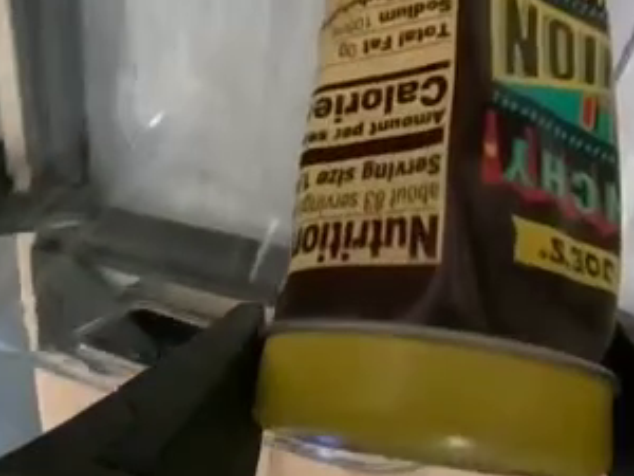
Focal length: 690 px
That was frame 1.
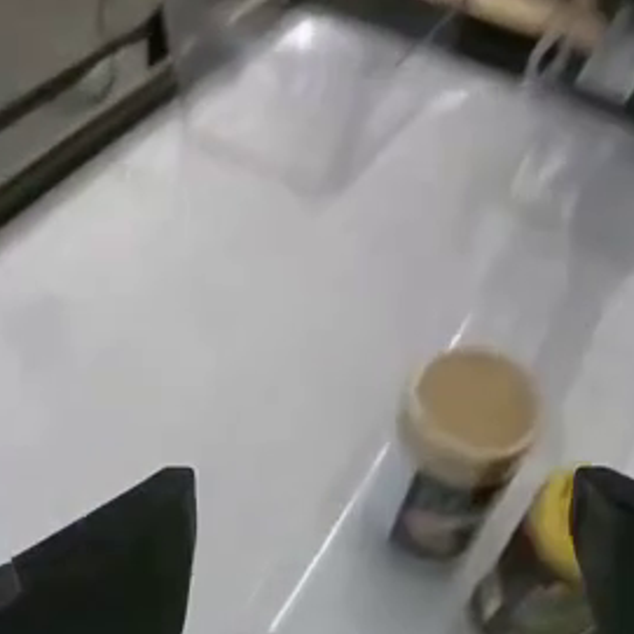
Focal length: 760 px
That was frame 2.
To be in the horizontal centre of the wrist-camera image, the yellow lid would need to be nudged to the left.
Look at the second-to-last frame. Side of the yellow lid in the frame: right.
